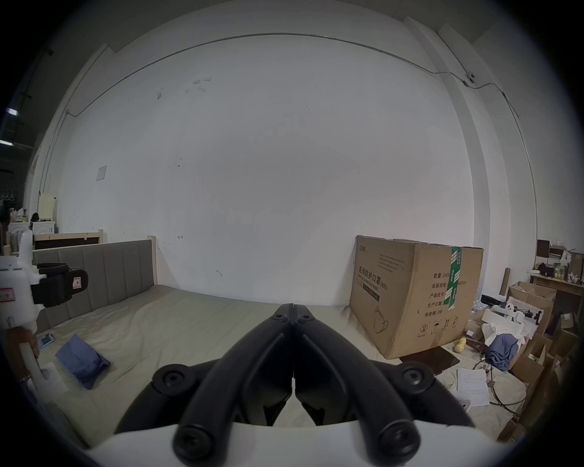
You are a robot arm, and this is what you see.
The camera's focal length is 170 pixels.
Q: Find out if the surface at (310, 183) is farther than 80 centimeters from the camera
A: Yes.
